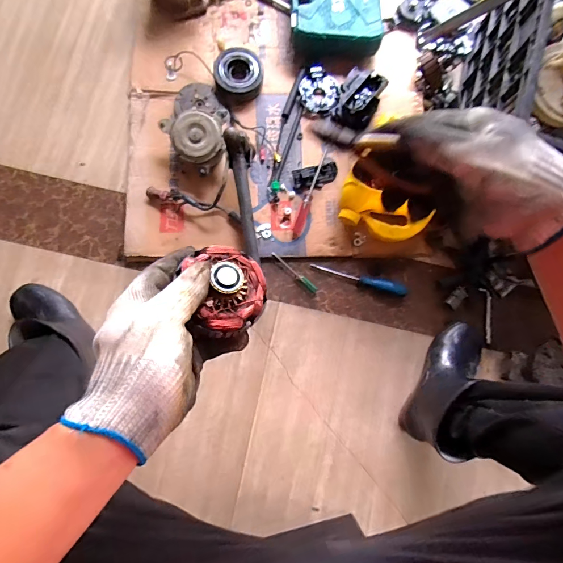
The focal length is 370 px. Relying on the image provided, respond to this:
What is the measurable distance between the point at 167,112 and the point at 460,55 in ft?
2.186

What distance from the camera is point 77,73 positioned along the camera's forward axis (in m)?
0.825

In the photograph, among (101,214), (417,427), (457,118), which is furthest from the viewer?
(101,214)

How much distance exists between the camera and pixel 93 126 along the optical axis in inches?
31.50

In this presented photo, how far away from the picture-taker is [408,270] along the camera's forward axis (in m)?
0.783

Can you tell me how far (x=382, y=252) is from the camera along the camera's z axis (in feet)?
2.581

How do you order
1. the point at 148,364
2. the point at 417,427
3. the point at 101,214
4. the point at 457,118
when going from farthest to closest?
the point at 101,214
the point at 417,427
the point at 457,118
the point at 148,364

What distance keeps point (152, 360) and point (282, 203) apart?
0.587 meters

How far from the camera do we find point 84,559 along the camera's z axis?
292 millimetres

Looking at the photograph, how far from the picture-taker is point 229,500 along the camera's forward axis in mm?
680

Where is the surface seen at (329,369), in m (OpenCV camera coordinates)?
(0.096, 0.176, 0.734)

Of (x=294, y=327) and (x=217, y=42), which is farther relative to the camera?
(x=217, y=42)

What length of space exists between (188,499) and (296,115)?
79.5 centimetres

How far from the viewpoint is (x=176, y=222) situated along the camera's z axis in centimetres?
74.9

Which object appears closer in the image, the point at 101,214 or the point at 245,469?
the point at 245,469

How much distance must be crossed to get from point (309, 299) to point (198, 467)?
381 millimetres

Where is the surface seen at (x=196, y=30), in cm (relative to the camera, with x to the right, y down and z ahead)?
(-19.4, -57.0, 83.4)

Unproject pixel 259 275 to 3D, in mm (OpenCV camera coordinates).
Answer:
(-19, -5, 317)

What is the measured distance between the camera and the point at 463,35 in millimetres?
841

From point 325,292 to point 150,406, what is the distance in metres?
0.563

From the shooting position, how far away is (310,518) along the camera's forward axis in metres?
0.694

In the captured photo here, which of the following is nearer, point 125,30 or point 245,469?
point 245,469

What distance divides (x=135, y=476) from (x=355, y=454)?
0.407 m
